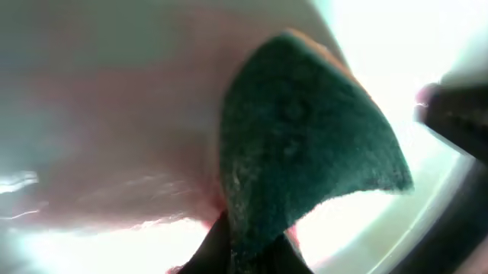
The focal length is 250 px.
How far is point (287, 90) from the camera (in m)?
0.082
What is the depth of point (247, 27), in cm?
7.5
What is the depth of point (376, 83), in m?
0.099
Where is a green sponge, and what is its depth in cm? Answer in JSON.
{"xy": [310, 151], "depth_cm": 8.3}
